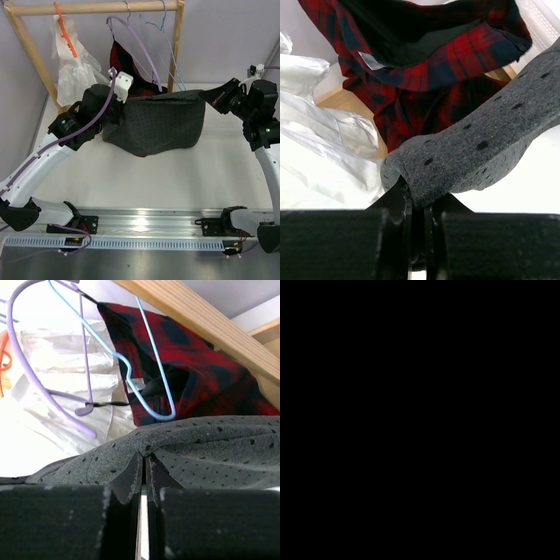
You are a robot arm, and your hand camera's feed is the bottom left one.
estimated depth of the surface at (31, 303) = 52.9 cm
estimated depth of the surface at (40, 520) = 3.8 cm
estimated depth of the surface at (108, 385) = 52.7 cm
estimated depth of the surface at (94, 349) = 53.4 cm
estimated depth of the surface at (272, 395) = 42.4 cm
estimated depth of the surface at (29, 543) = 3.8 cm
